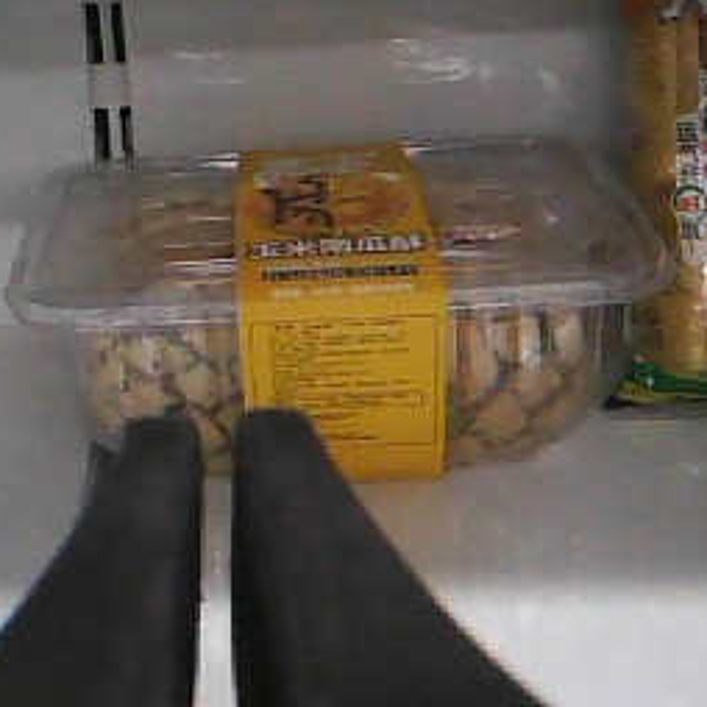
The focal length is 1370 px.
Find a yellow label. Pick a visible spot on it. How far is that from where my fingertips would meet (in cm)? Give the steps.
Where the fingertips would meet: pixel (215, 519), depth ≈ 12.0 cm
Yellow label: pixel (340, 274), depth ≈ 48.5 cm
Ahead = object depth - fingertip depth = 48.5 - 12.0 = 36.5 cm
Right of the fingertips ≈ 4.5 cm
Down from the fingertips ≈ 0.4 cm
Distance = sqrt(ahead^2 + right^2 + down^2) = sqrt(36.5^2 + 4.5^2 + 0.4^2) = 36.8 cm
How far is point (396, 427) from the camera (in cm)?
50.3
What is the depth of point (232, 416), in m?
0.515
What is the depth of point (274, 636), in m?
0.087
